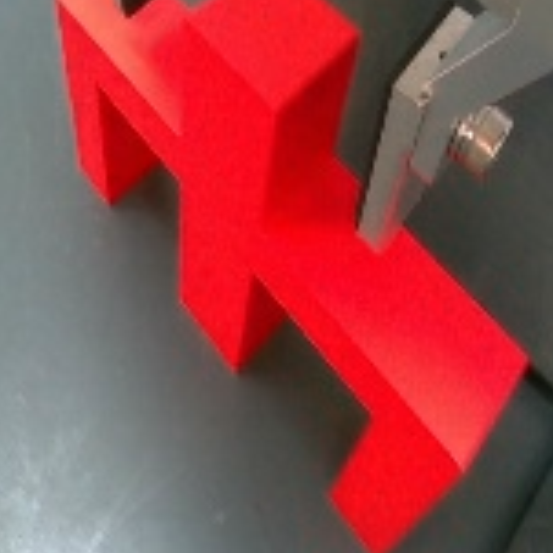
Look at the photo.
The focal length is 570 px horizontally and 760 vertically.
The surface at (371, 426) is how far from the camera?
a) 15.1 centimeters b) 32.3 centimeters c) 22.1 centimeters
a
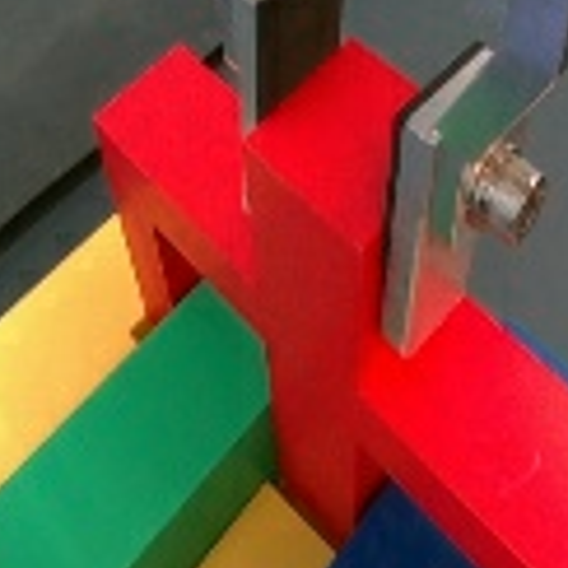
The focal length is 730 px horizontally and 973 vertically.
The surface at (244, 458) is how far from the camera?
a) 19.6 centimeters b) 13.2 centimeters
a
